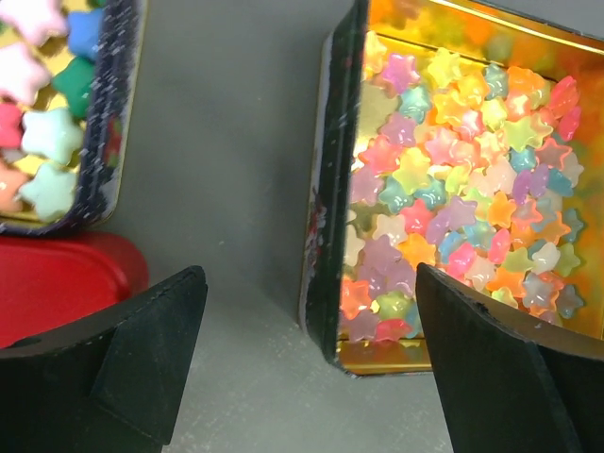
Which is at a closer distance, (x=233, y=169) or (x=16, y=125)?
(x=16, y=125)

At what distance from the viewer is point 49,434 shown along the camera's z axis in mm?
65

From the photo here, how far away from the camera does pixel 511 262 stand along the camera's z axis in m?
0.223

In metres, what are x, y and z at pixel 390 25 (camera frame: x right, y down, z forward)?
(0.044, -0.105, 0.192)

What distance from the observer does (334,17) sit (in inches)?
7.82

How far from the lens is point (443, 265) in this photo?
8.37 inches

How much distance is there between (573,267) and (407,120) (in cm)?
14.1

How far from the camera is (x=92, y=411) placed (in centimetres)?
7.3

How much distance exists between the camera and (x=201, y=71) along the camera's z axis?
0.181 metres

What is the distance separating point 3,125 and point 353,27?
146mm

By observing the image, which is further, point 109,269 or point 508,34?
point 508,34

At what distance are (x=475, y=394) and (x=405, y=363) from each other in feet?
0.263

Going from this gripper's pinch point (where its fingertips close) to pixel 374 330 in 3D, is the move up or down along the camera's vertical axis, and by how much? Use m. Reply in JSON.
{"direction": "down", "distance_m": 0.037}

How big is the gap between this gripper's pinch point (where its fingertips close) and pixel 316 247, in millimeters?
31

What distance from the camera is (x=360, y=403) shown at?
0.215 metres

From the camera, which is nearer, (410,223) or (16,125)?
(16,125)

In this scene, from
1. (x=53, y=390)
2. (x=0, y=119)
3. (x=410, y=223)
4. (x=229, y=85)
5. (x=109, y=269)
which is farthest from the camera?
(x=410, y=223)

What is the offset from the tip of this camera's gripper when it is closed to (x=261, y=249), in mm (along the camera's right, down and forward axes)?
(-24, -7, 44)

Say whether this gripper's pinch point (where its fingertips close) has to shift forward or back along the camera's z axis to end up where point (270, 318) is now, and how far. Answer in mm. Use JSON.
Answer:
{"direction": "forward", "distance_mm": 48}

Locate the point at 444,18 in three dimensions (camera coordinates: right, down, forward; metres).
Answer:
(0.069, -0.104, 0.182)

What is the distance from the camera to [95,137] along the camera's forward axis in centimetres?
12.4

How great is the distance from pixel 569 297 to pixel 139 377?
244 mm

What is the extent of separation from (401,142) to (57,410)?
0.188 metres

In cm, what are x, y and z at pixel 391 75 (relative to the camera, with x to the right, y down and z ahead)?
(4.6, -8.2, 20.0)

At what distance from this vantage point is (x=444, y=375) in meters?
0.116

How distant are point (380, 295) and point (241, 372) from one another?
8.5 centimetres

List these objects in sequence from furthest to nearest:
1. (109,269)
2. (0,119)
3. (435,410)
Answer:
(435,410) > (0,119) > (109,269)
